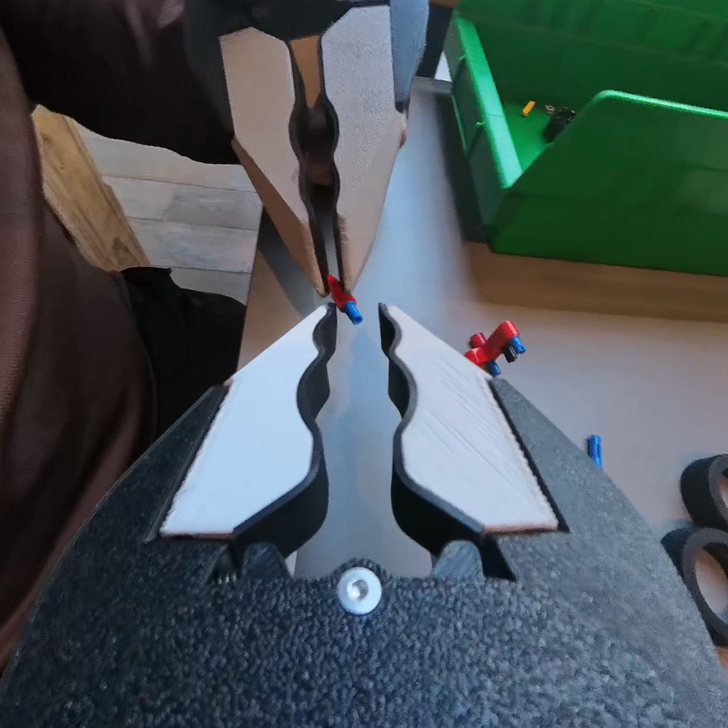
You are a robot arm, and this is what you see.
**Question:** In this image, which is closer: the surface at (291, 409) or the grey table @ (597, 384)?
a) the grey table @ (597, 384)
b) the surface at (291, 409)
**Answer:** b)

**Question:** How far away from the viewer does the green parts bin @ (645, 168) sit?
a) 18 cm
b) 9 cm
**Answer:** a)

**Question:** I need to know which is nearer the camera, the surface at (172, 529) or the surface at (147, 12).
a) the surface at (172, 529)
b) the surface at (147, 12)
**Answer:** a)

**Question:** Who's farther from the camera here, the surface at (523, 320) or the surface at (638, 579)?
a) the surface at (638, 579)
b) the surface at (523, 320)
**Answer:** b)

**Question:** Can you estimate how far the surface at (147, 12) is from the surface at (523, 320)?
a) 27 cm
b) 51 cm
**Answer:** a)

**Question:** Give me the depth of the surface at (701, 583).
a) 8 cm
b) 35 cm
c) 17 cm
**Answer:** c)

